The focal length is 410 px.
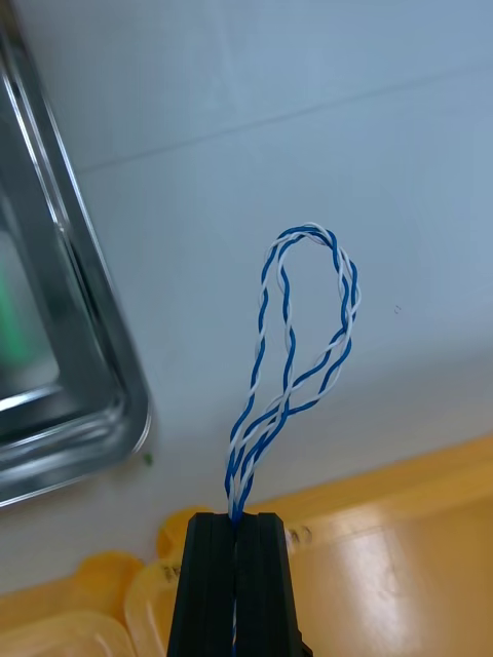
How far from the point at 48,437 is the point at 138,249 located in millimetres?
137

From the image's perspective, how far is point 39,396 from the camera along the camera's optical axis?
0.265 meters

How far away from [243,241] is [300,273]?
4.2 centimetres

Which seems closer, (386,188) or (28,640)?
(28,640)

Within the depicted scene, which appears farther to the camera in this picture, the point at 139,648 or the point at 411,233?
the point at 411,233

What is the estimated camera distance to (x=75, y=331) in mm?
263

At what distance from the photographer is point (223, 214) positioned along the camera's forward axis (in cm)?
26.3

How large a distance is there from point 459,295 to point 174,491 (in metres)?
0.232

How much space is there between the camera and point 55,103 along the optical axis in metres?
0.257

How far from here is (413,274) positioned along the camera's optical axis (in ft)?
0.879

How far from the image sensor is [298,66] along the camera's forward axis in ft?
0.853

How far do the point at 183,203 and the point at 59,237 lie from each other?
83mm

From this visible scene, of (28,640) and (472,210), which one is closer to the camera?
(28,640)

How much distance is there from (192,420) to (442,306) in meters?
0.183

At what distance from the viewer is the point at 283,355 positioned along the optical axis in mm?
268

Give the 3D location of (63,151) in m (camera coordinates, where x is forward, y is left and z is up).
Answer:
(0.258, 0.112, 0.114)

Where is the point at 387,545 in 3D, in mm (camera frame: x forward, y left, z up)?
(273, -102, -148)

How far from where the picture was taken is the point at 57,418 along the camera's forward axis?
10.46 inches

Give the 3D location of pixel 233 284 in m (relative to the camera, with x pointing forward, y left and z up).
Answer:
(0.265, 0.003, 0.028)

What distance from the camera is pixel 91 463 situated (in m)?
0.263

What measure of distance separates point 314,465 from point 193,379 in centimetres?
10.0
